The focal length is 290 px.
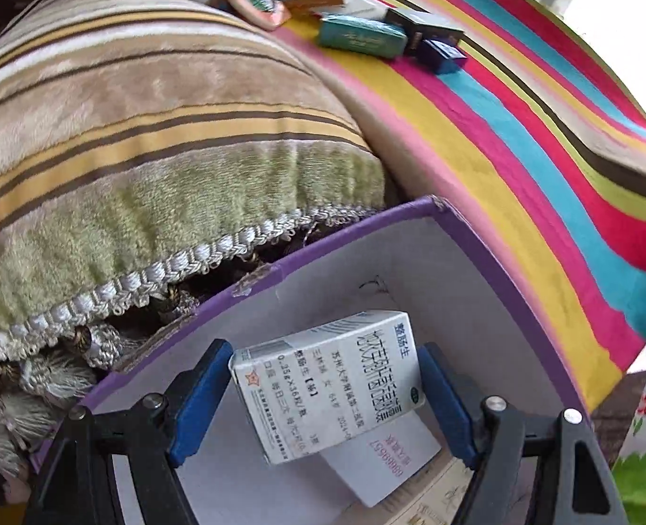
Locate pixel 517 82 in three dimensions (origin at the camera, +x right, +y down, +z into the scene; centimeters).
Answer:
(26.0, -24.5, 27.0)

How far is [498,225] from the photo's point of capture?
0.147 metres

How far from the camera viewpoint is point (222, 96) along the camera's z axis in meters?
0.082

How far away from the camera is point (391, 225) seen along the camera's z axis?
132 millimetres

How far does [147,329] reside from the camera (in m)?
0.092

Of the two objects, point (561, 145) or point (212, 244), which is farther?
point (561, 145)

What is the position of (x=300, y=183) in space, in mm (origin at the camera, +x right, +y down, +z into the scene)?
(-8, -30, 107)

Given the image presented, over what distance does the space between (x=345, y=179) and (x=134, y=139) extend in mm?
88

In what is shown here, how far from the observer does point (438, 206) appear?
0.134 metres

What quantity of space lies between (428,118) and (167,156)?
0.168 metres

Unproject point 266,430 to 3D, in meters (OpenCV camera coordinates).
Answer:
(-0.018, 0.053, 0.080)

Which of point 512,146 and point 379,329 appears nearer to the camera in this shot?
point 379,329

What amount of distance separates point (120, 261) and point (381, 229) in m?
0.106

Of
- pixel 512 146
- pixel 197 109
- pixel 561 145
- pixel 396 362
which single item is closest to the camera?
pixel 197 109

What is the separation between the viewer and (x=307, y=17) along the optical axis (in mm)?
219

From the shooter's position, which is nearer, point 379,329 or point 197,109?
point 197,109

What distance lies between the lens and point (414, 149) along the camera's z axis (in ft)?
0.505

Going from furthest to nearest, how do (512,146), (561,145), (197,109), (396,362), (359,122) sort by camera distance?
(561,145), (512,146), (359,122), (396,362), (197,109)

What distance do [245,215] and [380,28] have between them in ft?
0.681

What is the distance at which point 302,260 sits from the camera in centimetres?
11.3

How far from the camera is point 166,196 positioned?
0.072m

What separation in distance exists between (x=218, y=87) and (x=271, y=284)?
7.6 cm

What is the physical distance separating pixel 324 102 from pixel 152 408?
13.2 centimetres
